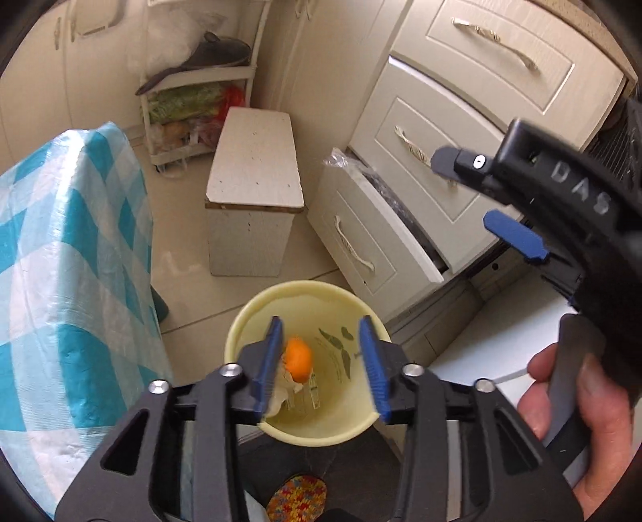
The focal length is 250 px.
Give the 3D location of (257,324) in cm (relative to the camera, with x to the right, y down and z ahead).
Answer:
(-8.8, 9.1, 34.0)

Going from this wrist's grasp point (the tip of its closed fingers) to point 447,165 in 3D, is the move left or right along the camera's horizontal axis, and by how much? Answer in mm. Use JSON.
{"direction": "right", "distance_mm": 66}

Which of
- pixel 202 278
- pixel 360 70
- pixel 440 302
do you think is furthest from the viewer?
pixel 440 302

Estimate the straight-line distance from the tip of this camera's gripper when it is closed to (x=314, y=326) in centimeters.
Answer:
31.3

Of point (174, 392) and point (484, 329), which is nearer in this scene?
point (174, 392)

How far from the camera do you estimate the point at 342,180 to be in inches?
18.71

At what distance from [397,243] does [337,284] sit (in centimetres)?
28.6

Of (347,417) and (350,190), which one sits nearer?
(347,417)

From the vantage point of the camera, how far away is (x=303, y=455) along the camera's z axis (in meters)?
0.406

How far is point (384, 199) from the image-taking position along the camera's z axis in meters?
0.433

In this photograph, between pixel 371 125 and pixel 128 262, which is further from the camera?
pixel 371 125

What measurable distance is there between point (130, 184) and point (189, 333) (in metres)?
0.347

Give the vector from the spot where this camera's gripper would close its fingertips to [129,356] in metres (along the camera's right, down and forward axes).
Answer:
(-0.156, 0.044, 0.017)

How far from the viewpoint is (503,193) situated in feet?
0.258

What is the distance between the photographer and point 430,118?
1.006 ft

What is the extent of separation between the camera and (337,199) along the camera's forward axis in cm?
50.7

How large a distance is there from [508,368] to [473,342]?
266 millimetres

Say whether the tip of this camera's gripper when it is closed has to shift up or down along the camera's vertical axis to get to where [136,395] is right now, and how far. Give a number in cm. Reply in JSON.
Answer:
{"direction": "down", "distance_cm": 6.5}

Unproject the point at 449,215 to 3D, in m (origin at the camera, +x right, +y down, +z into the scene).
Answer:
(0.201, -0.070, 0.342)

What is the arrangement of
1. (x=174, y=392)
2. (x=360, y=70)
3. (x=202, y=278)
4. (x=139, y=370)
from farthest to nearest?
(x=202, y=278) → (x=360, y=70) → (x=139, y=370) → (x=174, y=392)

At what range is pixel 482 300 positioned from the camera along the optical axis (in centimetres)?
81.6

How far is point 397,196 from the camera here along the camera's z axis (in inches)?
16.48

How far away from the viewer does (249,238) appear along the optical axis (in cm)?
48.6

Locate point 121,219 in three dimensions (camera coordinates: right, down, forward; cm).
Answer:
(-25.4, -5.4, 24.0)

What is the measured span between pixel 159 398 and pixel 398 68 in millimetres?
481

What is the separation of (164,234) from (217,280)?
0.215 meters

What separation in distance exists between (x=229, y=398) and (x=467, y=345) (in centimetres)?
59.3
